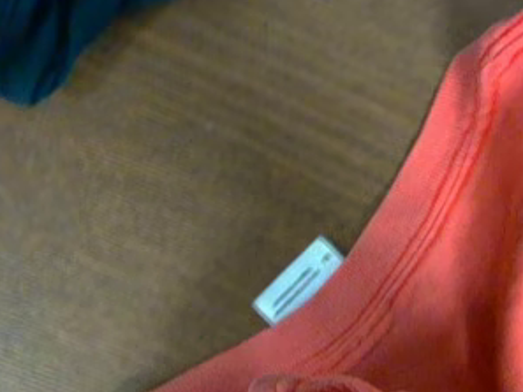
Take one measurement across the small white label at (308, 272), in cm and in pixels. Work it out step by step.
Real size ≈ 3.6 cm
Edges: (262, 318), (335, 246)
Size in the image = √((335 - 262)² + (318 - 246)²) = 103 px
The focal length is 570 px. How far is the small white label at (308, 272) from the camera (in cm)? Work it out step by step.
Distance = focal length × real size / size in the image = 570 × 3.6 / 103 = 19.9 cm
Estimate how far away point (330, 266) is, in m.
0.206
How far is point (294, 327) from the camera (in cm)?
20.1
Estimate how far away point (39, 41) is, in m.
0.178
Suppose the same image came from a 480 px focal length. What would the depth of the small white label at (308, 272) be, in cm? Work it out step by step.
Distance = focal length × real size / size in the image = 480 × 3.6 / 103 = 16.8 cm
